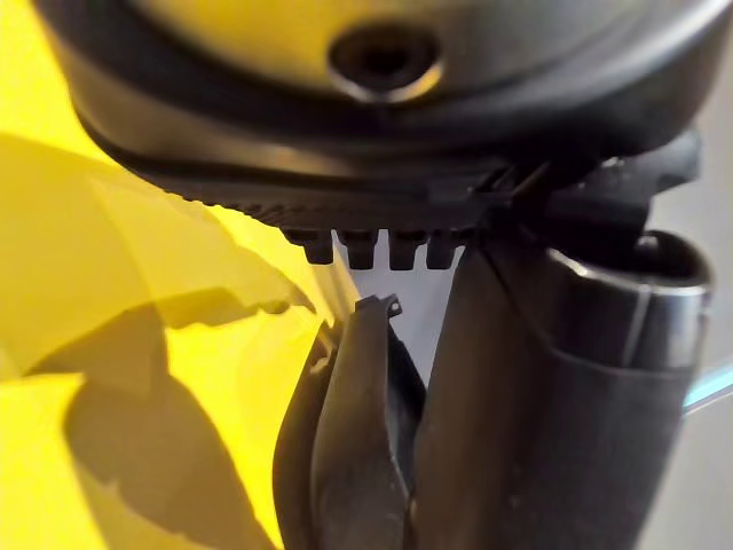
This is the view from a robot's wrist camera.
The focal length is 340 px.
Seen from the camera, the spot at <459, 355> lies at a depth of 2.5 inches.
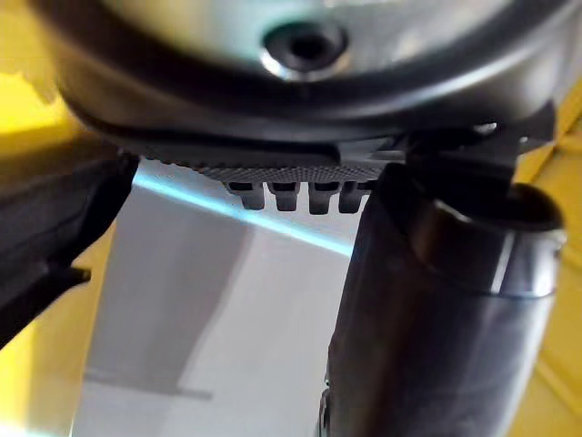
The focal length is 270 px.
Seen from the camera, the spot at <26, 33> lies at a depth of 5.1 inches.
